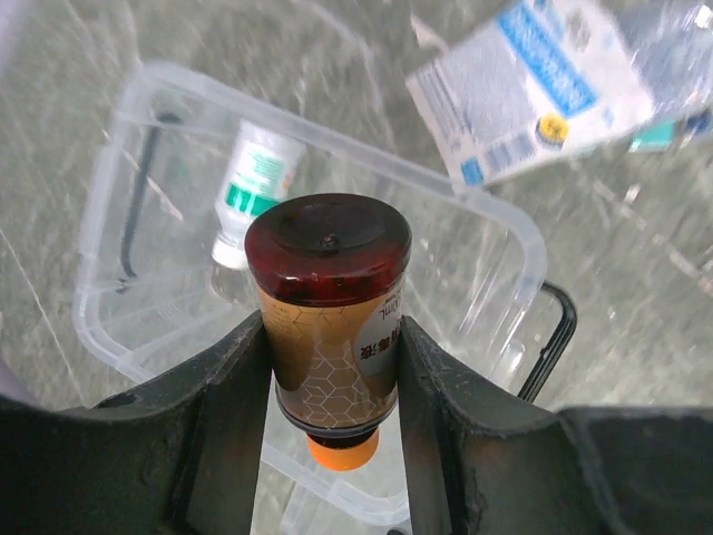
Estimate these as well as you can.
Is the brown bottle at <328, 255> narrow enough for fingers limited to a 5.4 centimetres opening? Write 1 for yes and 0 for no.
1

Looking at the brown bottle at <328, 255>, would the white bottle at <265, 158> have to come closer to the camera or go farther from it to end up there?
closer

Would getting the orange cap at <352, 457> to the white bottle at <265, 158> involve moving it closer to the camera or farther from the camera?
farther

